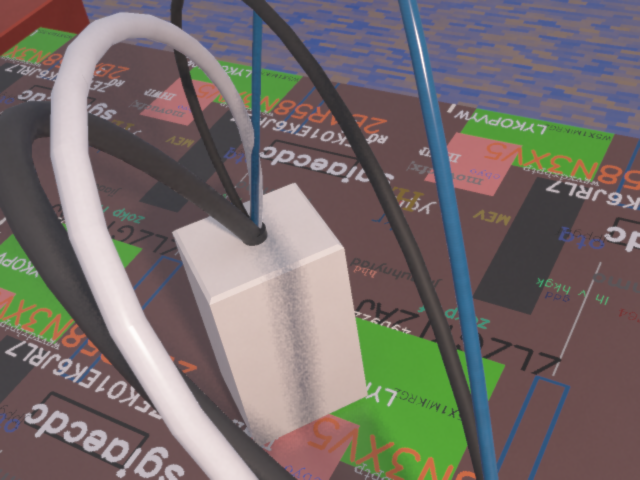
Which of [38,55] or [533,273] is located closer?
[533,273]

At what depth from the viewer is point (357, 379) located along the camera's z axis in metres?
0.456

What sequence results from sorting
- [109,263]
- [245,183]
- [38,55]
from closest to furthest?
1. [109,263]
2. [245,183]
3. [38,55]

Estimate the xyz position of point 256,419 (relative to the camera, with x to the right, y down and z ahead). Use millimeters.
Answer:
(-33, 94, 439)

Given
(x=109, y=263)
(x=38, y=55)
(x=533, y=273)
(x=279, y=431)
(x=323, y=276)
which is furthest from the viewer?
(x=38, y=55)

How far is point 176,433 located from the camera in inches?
5.26

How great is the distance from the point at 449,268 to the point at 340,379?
0.410 feet

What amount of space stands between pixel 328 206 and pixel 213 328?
0.205 m

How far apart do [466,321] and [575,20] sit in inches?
91.90

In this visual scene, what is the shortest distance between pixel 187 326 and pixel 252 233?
0.159m

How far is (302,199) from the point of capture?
0.417 metres

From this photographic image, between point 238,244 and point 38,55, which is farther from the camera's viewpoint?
point 38,55

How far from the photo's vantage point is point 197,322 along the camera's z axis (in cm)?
53.0

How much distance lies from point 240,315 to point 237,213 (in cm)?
4.9

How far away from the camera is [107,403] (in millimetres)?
492

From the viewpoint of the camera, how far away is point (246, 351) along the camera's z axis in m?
0.404

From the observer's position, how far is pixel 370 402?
1.533 ft

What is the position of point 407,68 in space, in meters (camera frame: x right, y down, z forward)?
(0.238, -0.467, 2.271)

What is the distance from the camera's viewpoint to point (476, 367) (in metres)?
0.198

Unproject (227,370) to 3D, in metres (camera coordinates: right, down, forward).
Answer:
(-0.048, 0.068, 0.433)

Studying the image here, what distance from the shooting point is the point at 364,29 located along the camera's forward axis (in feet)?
8.057

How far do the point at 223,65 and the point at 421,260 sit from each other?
0.567 metres
